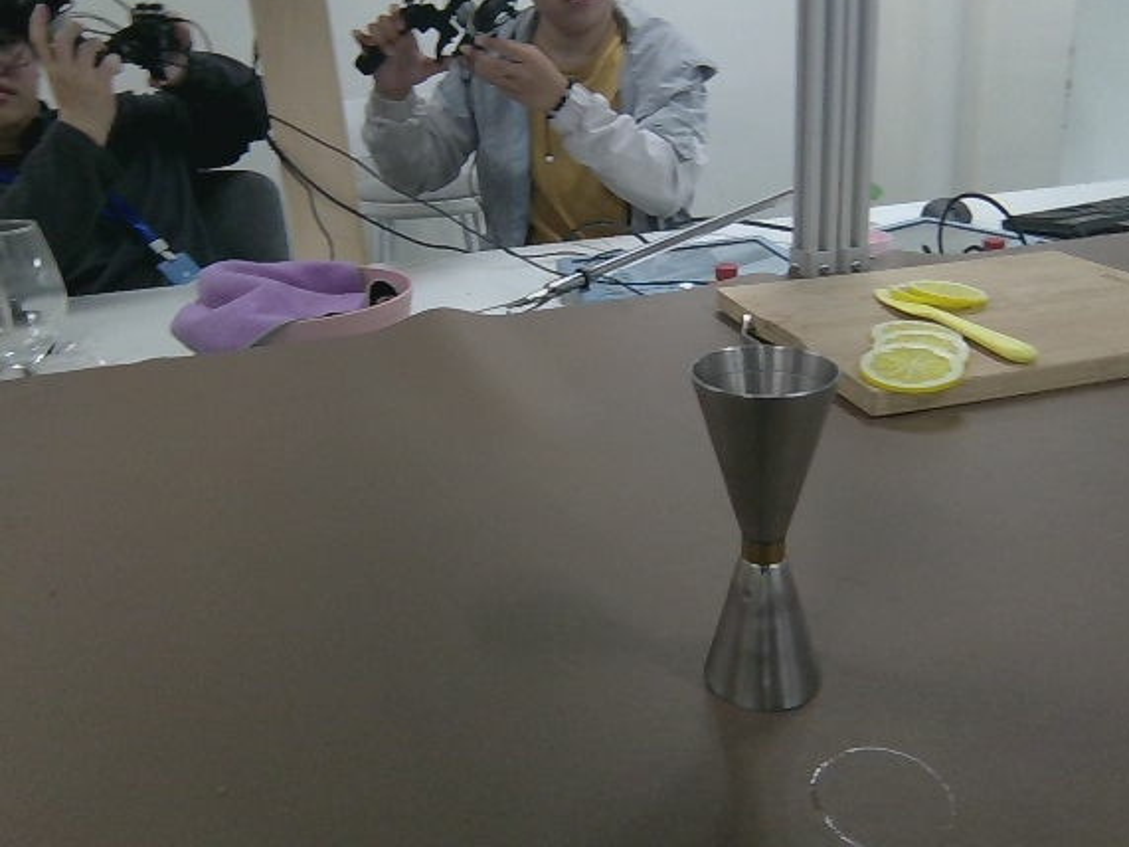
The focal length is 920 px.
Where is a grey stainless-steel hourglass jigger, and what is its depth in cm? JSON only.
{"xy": [776, 440], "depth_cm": 27.6}
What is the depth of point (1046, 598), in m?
0.365
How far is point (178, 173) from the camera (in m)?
1.433
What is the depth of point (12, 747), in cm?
30.3
